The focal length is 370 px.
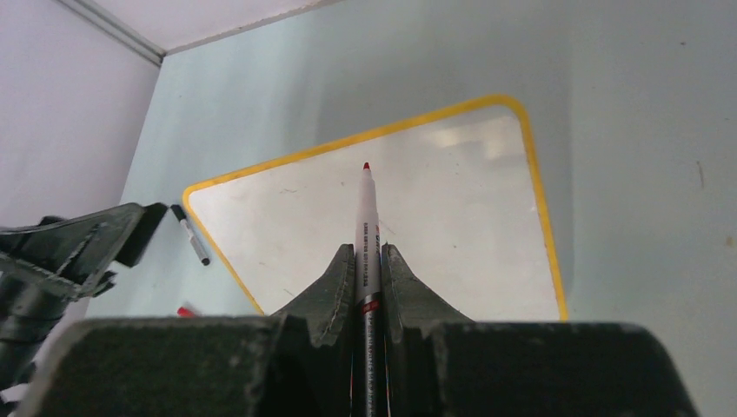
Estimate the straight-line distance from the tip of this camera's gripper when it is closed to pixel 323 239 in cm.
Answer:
17.6

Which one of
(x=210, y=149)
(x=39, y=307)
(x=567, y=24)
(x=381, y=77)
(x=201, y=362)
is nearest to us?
(x=201, y=362)

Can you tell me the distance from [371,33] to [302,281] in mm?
371

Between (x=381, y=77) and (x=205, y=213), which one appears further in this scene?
(x=381, y=77)

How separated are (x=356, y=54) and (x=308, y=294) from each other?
50.4 cm

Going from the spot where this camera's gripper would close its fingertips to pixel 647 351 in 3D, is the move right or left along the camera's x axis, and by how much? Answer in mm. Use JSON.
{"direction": "right", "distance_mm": 25}

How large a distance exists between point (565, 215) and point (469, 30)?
0.842ft

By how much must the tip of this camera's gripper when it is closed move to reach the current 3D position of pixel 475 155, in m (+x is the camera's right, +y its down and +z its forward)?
(0.069, -0.054, 0.097)

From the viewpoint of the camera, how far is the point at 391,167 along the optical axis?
0.27 m

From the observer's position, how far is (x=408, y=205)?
0.922 feet

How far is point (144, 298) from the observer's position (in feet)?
1.95

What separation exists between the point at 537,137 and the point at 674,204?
130 millimetres

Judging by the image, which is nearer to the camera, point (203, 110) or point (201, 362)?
point (201, 362)

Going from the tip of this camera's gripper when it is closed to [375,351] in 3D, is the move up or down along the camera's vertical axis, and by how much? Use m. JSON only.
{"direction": "down", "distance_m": 0.019}

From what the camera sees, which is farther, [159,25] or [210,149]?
[159,25]

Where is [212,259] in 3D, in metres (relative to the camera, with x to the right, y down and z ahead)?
(-0.235, 0.072, 0.550)

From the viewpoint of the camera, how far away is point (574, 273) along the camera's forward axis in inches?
13.08

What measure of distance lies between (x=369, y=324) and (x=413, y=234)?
0.641 ft

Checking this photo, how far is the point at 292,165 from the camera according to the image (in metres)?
0.29

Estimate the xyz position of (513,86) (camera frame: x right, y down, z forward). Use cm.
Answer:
(15.5, -13.6, 40.8)

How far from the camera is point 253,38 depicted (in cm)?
66.4

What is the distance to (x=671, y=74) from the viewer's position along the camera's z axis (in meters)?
0.34

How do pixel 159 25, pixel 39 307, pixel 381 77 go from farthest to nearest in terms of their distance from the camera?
pixel 159 25, pixel 381 77, pixel 39 307

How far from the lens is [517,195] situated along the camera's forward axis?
0.25 meters

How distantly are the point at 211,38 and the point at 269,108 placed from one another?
272 mm

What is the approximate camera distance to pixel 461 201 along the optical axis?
0.878ft

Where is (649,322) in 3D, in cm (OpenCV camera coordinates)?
(22.4, 9.1, 29.8)
